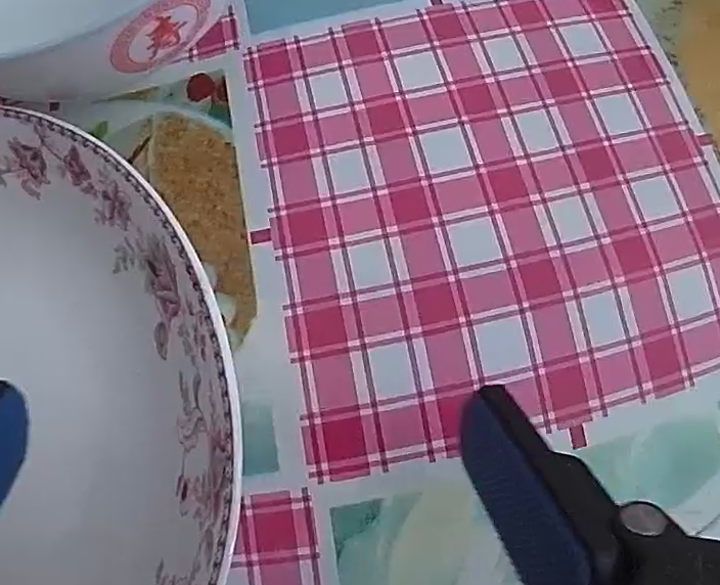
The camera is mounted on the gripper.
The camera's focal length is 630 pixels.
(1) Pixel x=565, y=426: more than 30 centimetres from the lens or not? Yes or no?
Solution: No
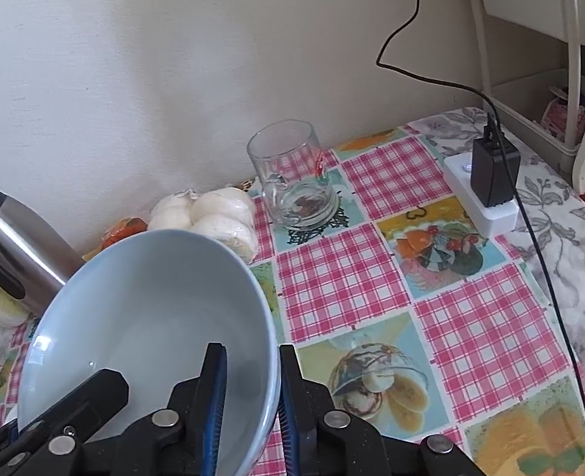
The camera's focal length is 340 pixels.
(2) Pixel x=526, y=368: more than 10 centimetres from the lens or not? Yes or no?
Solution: Yes
